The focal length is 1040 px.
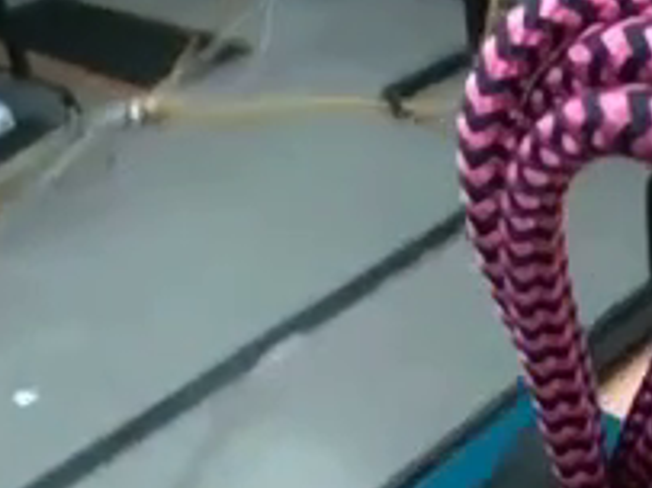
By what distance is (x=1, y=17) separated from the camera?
3752mm

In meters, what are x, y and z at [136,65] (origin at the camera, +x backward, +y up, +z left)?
(-3.704, 0.603, 0.626)

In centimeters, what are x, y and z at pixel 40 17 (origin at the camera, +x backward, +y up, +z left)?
(-435.4, 89.0, 110.5)

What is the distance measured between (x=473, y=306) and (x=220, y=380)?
0.522 m

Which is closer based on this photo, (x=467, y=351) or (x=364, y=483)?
(x=364, y=483)

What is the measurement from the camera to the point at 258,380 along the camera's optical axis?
2031 millimetres

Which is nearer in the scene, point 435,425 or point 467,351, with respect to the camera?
point 435,425

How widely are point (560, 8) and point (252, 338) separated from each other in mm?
2100

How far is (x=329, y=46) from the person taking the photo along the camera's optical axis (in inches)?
140.14

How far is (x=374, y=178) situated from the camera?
8.724 feet

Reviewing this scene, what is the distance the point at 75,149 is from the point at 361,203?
3.457 ft

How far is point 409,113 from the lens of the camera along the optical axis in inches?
116.47

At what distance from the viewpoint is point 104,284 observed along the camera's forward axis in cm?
248.1

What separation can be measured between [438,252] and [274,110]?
1036mm

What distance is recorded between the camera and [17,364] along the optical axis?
226.2 centimetres

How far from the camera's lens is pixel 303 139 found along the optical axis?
9.634 ft
